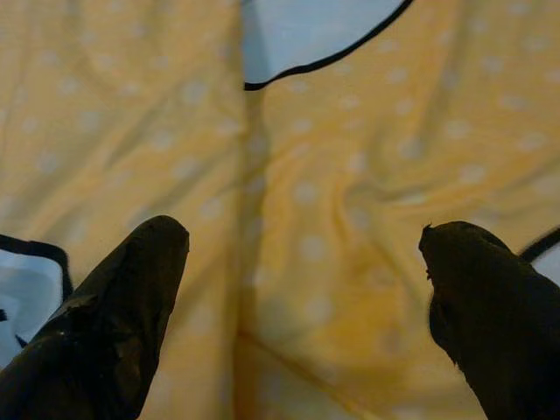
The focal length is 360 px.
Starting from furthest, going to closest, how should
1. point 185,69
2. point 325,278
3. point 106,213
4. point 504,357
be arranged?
point 185,69, point 106,213, point 325,278, point 504,357

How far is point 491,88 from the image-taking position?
175mm

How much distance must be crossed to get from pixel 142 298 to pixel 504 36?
0.217 metres

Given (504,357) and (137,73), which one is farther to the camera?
(137,73)

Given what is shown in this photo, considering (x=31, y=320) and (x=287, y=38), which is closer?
(x=31, y=320)

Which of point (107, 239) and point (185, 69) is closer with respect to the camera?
point (107, 239)

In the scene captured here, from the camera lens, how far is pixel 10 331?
0.159m

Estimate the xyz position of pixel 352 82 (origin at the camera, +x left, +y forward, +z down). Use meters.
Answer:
(-0.039, 0.193, -0.067)

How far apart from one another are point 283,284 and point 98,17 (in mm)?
219

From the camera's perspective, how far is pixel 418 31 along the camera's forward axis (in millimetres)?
201

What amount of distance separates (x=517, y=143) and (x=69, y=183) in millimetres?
221

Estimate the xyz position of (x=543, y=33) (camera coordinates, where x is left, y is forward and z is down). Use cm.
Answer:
(-13.6, 18.5, -8.9)

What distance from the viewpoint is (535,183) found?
14.9cm

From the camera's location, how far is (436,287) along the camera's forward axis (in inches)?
3.81

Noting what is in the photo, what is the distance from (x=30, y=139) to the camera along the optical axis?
0.208 metres

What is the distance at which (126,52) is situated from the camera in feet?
0.749

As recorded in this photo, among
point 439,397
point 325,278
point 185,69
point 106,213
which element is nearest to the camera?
point 439,397

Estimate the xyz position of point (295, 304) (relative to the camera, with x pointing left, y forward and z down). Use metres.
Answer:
(-0.006, 0.143, 0.040)

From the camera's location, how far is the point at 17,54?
22.5 centimetres

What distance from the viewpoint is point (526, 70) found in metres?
0.176

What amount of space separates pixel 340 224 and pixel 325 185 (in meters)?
0.021

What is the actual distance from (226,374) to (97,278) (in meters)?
0.084

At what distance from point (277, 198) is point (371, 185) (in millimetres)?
43
